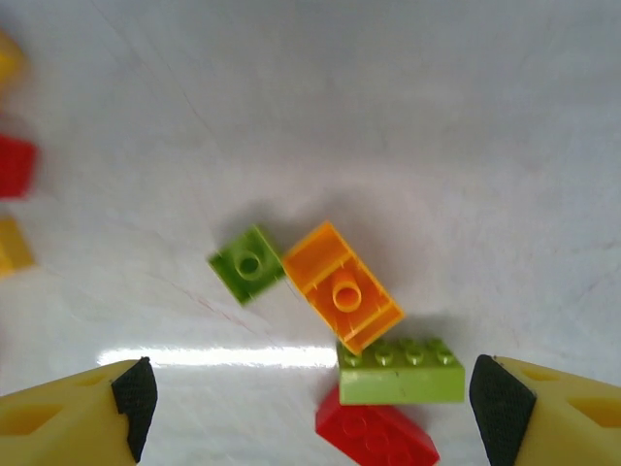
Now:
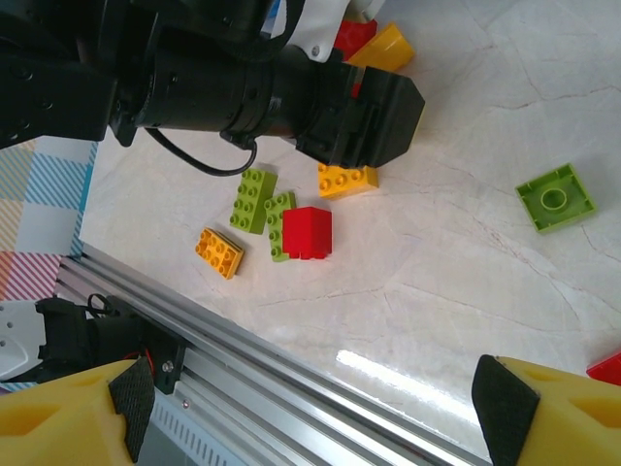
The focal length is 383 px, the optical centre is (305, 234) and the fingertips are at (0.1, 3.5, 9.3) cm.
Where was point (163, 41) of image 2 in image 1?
out of view
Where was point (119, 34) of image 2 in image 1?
out of view
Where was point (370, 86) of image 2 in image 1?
out of view
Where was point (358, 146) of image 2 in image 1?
out of view
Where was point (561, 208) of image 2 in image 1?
[258, 273]
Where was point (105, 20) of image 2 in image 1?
out of view
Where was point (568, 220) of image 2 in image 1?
[267, 288]
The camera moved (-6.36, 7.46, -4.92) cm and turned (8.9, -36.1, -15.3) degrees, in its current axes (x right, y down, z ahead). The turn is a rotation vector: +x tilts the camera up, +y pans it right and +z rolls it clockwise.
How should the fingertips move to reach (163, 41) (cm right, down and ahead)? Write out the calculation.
Match in image 1: out of view, so can't triangulate
Estimated depth ~ 16.4 cm
Right of the camera ~ -6.2 cm
Down from the camera ~ -8.4 cm
Offset = (right, down, depth) - fingertips = (-6.2, -8.4, 16.4) - (0.1, 3.5, 9.3) = (-6.3, -11.9, 7.1) cm
Between the fingers? no
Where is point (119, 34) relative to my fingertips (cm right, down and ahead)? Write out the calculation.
Match in image 1: out of view, so can't triangulate
Estimated depth ~ 14.9 cm
Right of the camera = (x - centre x) * depth / focal length = (119 - 305) * 14.9 / 383 = -7.2 cm
Down from the camera = (y - centre y) * depth / focal length = (34 - 234) * 14.9 / 383 = -7.8 cm
Offset = (right, down, depth) - fingertips = (-7.2, -7.8, 14.9) - (0.1, 3.5, 9.3) = (-7.3, -11.3, 5.6) cm
Between the fingers? no
